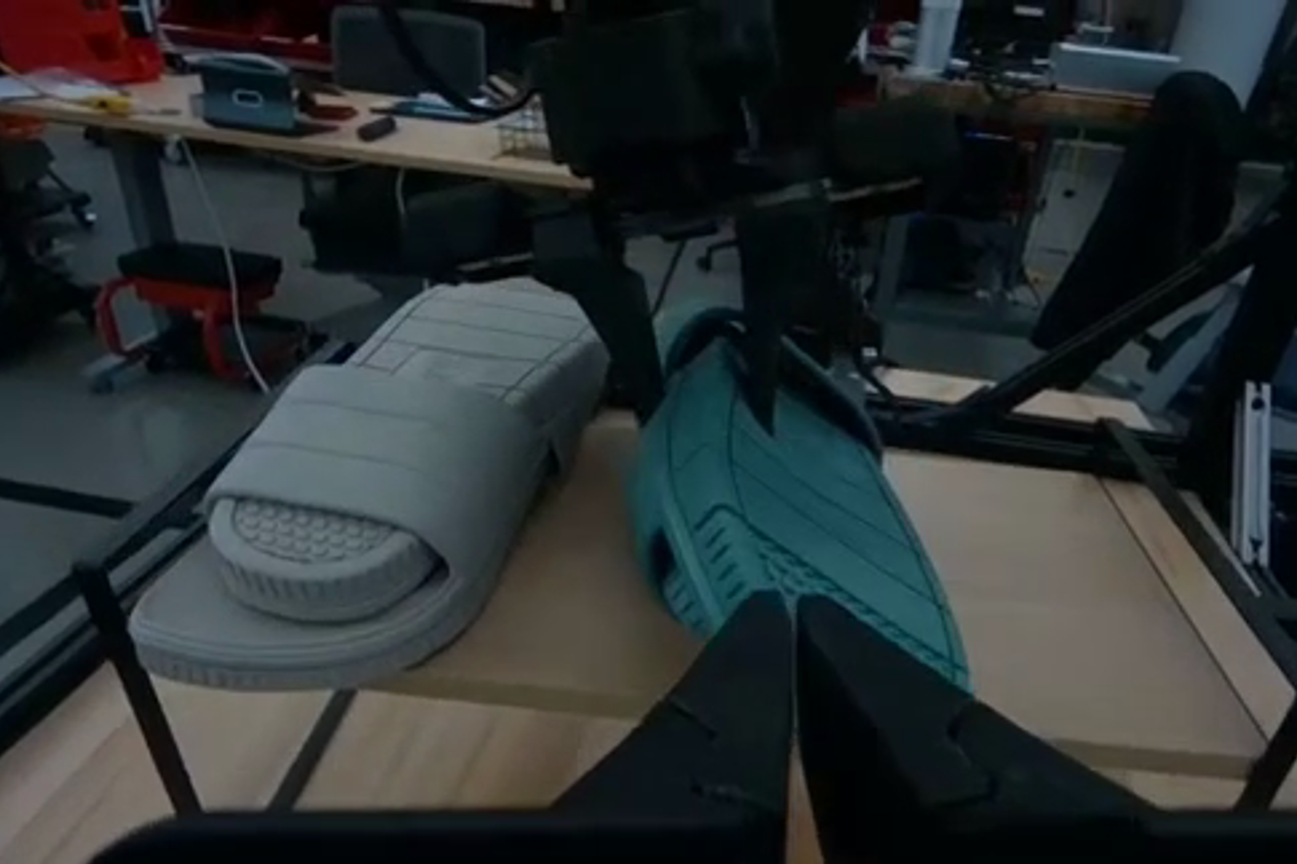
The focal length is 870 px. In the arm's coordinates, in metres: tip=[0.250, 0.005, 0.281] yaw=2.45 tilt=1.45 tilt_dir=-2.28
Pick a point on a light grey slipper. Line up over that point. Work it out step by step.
Light grey slipper: pixel (373, 466)
Spot straight below the gripper: below the picture
Gap right in the picture ≈ -0.124 m
Gap up in the picture ≈ 0.194 m
Picture right, in the arm's axes = (cos(yaw), sin(yaw)) = (cos(2.45), sin(2.45)) = (-0.770, 0.638)
Picture up, in the arm's axes = (-sin(yaw), cos(yaw)) = (-0.638, -0.770)
Move = gap right × picture right + gap up × picture up = -0.124 × (-0.770, 0.638) + 0.194 × (-0.638, -0.770) = (-0.028, -0.228) m
Target = tip + move = (0.250, 0.005) + (-0.028, -0.228) = (0.222, -0.223) m
Length of the move = √((-0.028)² + (-0.228)²) = 0.230 m
Lined up before the move (within 0.02 m)? 0.230 ≥ 0.02, so no
